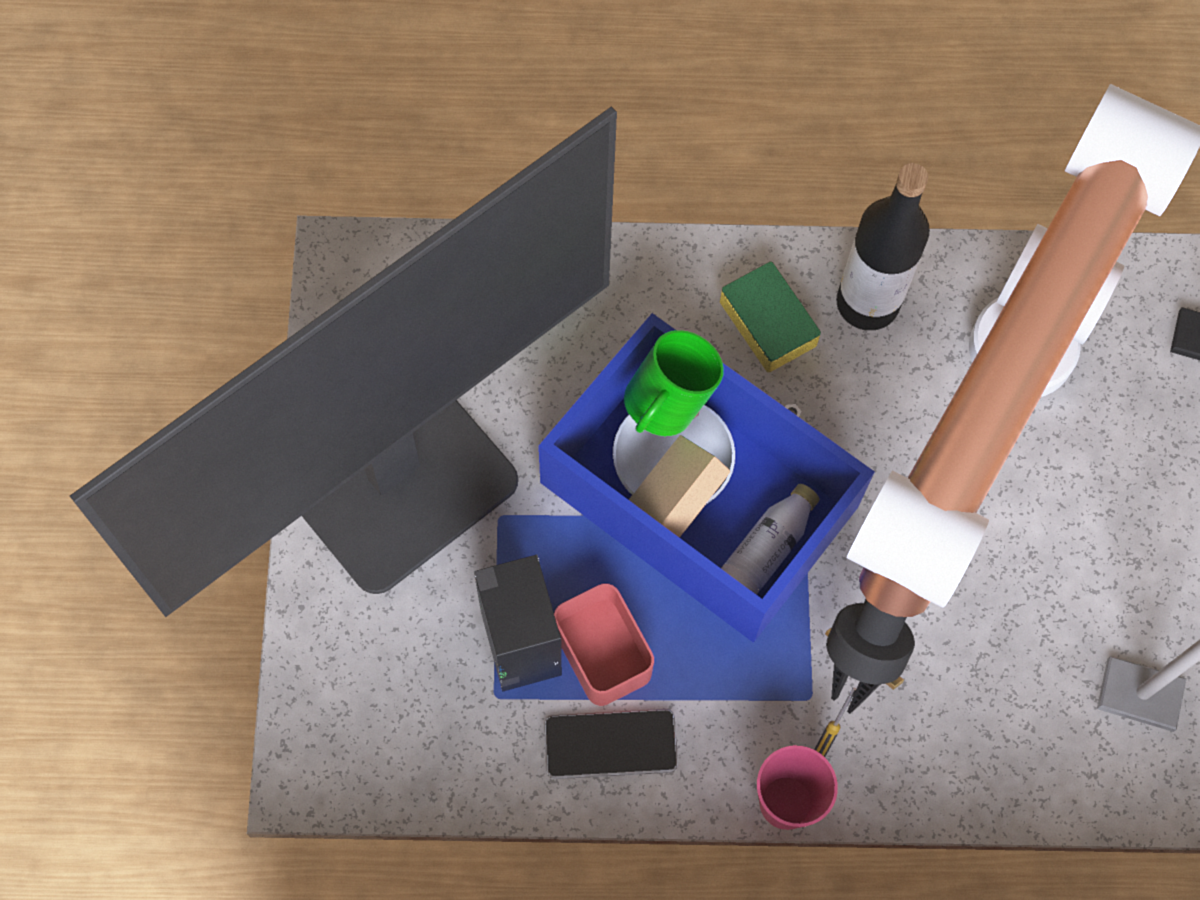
what is distance of the sponge at pixel (769, 316) to the camera
Answer in cm.
=> 209 cm
What is the real-world size of the sponge at pixel (769, 316) at its longest (cm)?
=> 11 cm
So how far away from us is the monitor in this picture (cm)?
=> 177 cm
is the sponge at pixel (769, 316) thinner than 10 cm across
Answer yes or no.
=> yes
What's the distance to the cup at pixel (796, 787) from the camera position (cm)?
=> 193 cm
